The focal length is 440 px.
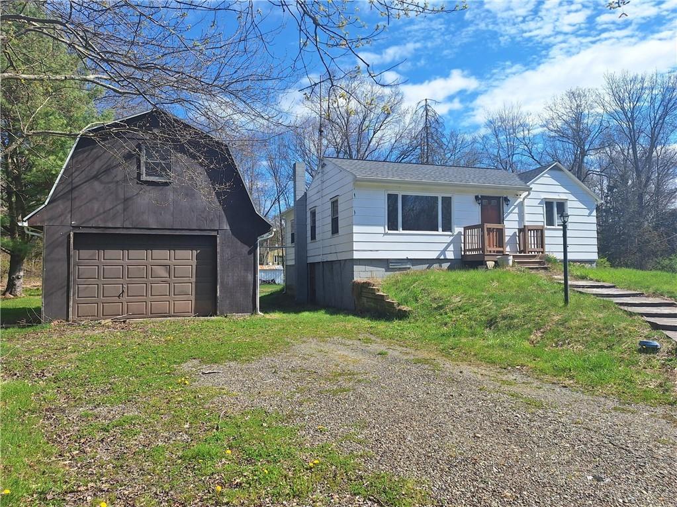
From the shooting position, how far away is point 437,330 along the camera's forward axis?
859cm

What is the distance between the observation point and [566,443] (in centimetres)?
339

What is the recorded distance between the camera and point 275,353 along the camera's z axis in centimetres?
689

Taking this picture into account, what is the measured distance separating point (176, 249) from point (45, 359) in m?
5.27

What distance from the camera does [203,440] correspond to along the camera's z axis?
3.41 meters

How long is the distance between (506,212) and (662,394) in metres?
10.0

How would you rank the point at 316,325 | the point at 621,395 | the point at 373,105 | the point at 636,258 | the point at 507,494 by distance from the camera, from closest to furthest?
1. the point at 507,494
2. the point at 373,105
3. the point at 621,395
4. the point at 316,325
5. the point at 636,258

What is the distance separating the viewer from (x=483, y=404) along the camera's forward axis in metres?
4.34

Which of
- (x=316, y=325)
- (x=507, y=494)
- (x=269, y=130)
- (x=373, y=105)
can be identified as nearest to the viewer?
(x=507, y=494)

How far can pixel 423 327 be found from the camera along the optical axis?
8.98m

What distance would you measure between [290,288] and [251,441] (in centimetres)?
1487

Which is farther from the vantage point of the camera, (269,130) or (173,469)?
(269,130)

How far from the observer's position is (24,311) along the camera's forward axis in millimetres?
12680

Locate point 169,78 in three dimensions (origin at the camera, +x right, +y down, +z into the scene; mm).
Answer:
(-1837, -1902, 4773)

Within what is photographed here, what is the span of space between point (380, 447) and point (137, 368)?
3.95 m

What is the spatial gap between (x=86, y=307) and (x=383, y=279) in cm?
755

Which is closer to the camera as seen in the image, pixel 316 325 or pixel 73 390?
pixel 73 390

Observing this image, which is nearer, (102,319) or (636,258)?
(102,319)

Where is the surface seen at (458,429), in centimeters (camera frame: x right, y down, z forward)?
(99, 147, 366)

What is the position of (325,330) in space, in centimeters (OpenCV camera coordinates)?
(-28, 164, 943)

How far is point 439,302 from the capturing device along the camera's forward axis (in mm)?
9883

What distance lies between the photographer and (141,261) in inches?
440

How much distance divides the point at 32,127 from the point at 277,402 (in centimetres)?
779
